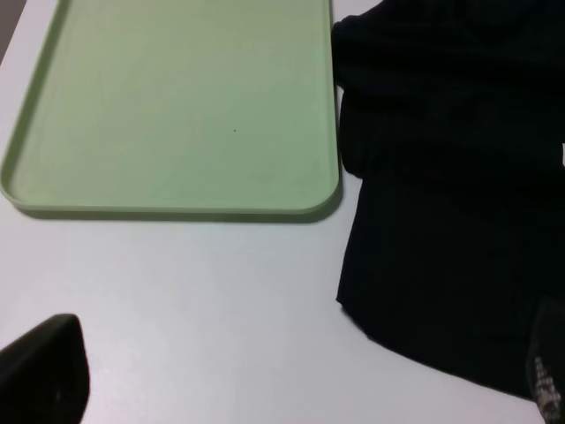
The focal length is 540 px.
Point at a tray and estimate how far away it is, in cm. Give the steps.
Pixel: (177, 115)
Edges: (20, 111), (335, 111)
Size in pixels = 335 - 20 = 315 px
Physical size ~ 25.6 cm
Distance from the camera = focal length * physical size / size in pixels = 540 * 25.6 / 315 = 43.9 cm
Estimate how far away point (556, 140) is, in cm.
42.7
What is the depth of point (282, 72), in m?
0.473
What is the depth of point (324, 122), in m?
0.445
